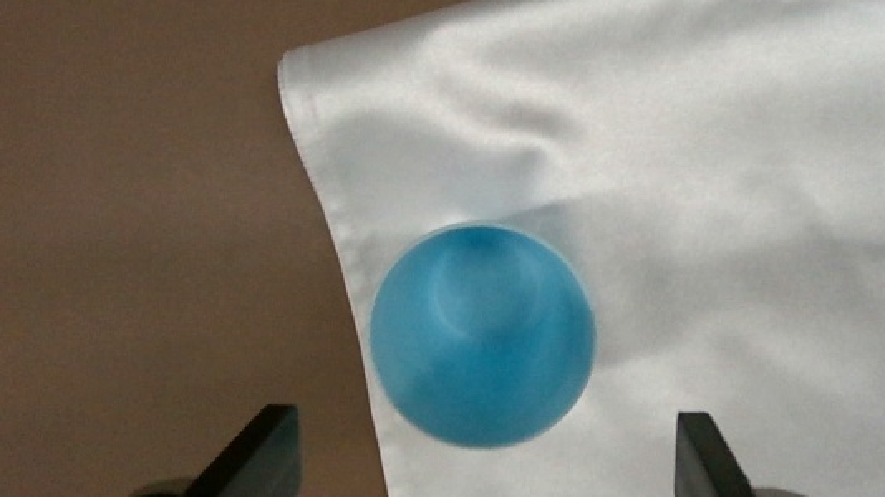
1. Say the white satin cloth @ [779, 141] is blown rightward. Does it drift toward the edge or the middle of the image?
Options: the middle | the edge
the edge
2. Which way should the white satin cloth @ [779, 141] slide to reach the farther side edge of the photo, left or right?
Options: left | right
left
